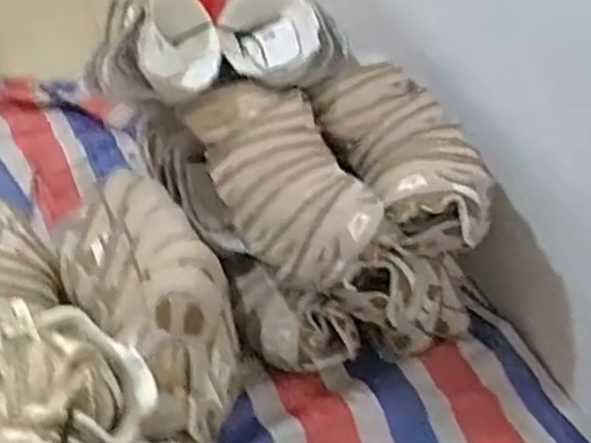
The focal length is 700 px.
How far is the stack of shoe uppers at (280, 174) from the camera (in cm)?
97.1
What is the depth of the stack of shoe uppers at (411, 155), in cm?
101.7
